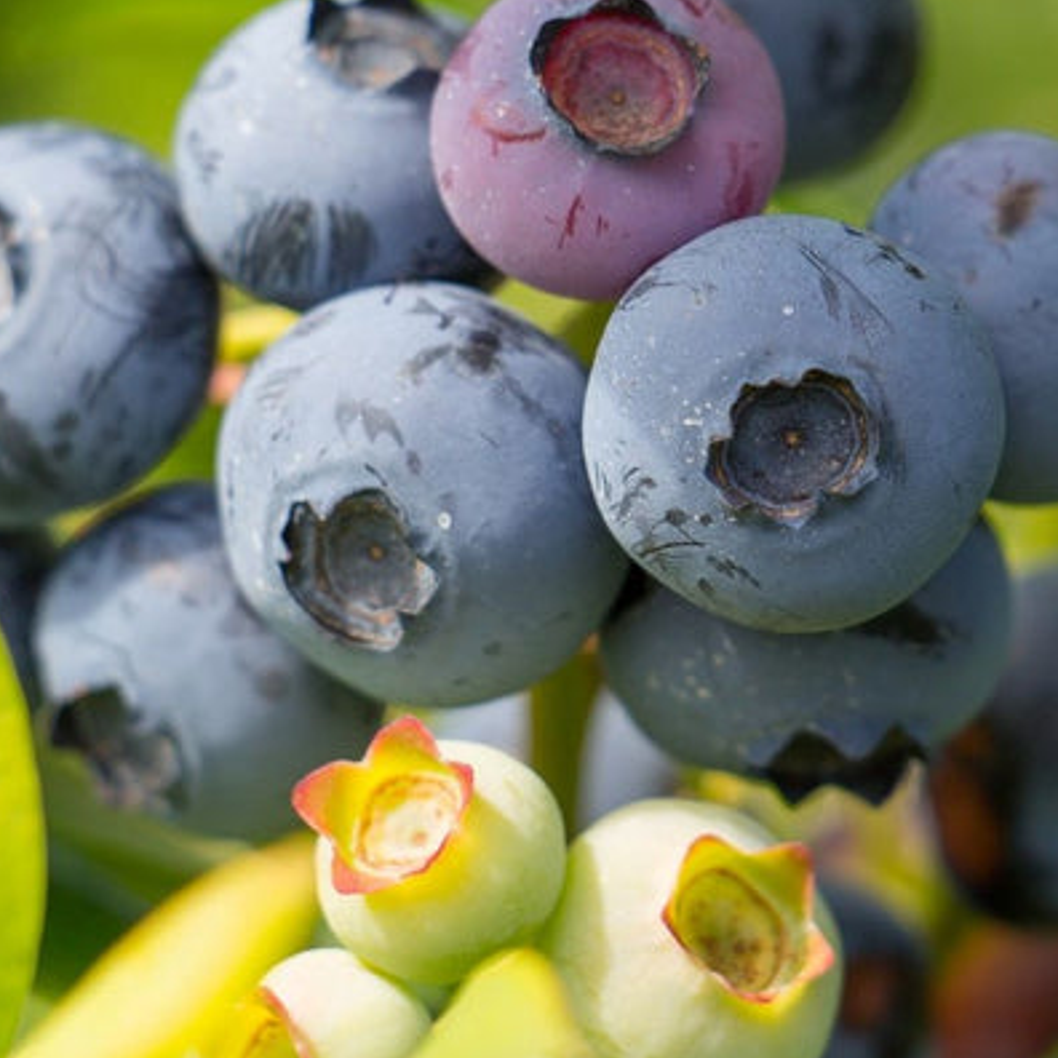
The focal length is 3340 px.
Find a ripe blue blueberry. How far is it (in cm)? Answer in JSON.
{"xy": [418, 492], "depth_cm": 12.8}
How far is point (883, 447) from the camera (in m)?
0.12
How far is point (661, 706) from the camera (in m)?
0.14
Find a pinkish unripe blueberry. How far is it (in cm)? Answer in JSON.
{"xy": [602, 126], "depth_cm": 13.1}
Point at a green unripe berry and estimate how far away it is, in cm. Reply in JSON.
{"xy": [693, 963], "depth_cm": 12.5}
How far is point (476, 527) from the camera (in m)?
0.13
